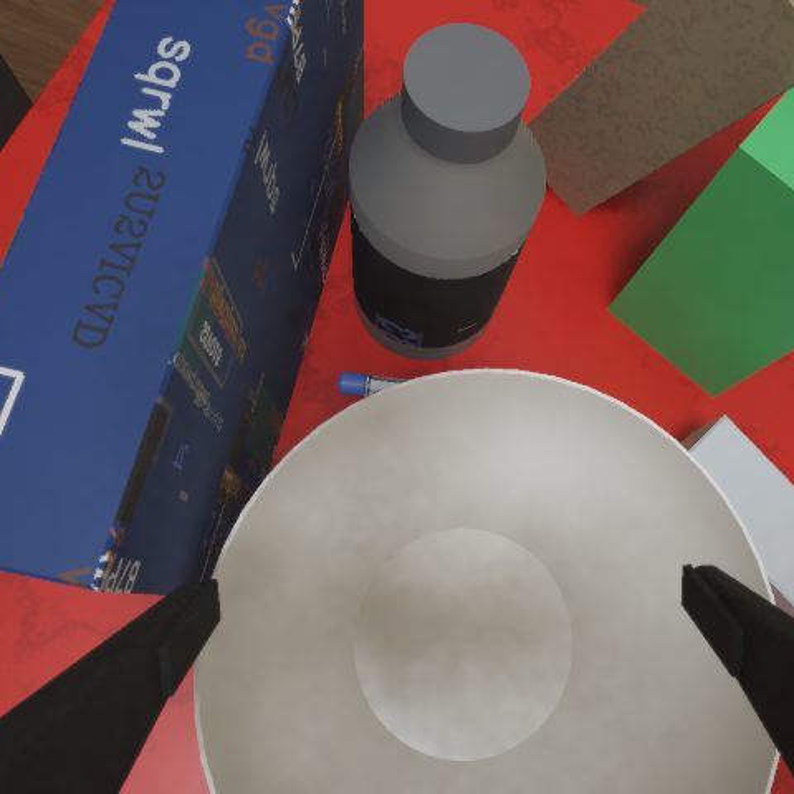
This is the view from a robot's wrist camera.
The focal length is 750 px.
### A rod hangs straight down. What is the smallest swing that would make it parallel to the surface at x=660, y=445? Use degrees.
5

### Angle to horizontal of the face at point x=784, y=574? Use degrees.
0

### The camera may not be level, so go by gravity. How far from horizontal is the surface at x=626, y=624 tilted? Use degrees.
53

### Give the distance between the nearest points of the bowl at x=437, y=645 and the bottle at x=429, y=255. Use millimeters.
29

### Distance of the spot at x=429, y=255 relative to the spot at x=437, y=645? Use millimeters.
135

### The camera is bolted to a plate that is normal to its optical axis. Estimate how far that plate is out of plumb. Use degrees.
74

